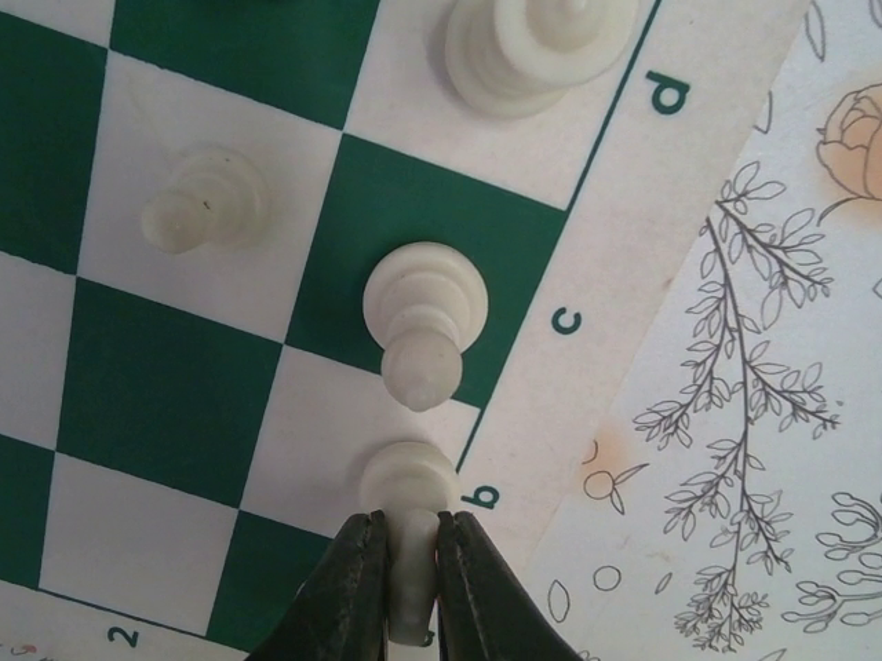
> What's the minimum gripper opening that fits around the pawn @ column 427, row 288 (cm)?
1.9
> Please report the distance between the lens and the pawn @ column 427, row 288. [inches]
3.5
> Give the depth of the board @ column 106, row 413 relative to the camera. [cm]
11.1
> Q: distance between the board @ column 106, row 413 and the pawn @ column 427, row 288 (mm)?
67
